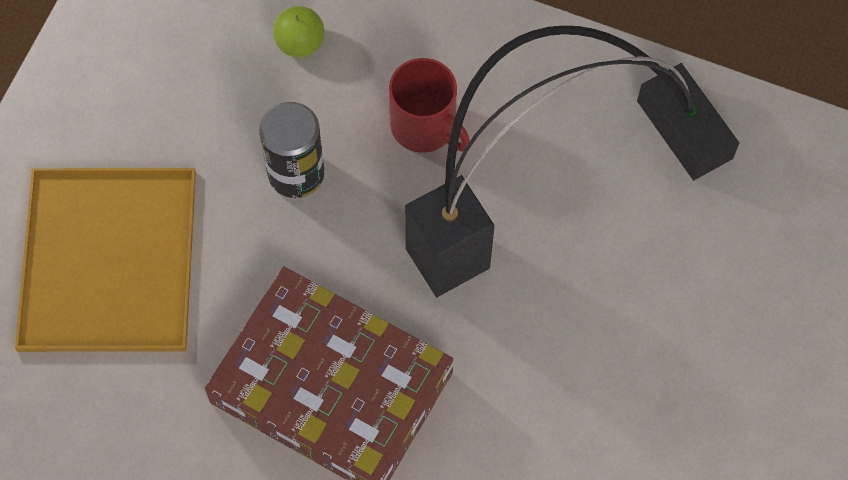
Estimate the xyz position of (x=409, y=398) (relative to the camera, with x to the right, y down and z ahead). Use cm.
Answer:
(-1.5, 16.9, 181.8)

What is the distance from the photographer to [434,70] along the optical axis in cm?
195.4

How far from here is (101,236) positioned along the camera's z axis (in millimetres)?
1945

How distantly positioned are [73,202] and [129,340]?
0.183m

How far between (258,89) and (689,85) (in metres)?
0.505

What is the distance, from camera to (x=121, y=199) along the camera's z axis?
77.27 inches

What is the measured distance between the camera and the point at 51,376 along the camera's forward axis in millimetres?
1884

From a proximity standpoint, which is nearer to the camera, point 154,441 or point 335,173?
point 154,441

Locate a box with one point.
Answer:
[329, 379]

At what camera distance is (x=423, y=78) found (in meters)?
1.977

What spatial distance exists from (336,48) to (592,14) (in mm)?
967

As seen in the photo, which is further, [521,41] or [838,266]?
[838,266]

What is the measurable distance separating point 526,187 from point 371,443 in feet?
1.213

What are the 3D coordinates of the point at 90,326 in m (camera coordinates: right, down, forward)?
(-0.372, 0.096, 1.903)

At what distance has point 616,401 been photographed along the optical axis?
187.6cm

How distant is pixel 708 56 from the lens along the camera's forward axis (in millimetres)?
2883

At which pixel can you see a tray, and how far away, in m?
[107, 260], 1.934 m

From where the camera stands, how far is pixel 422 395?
1819 mm
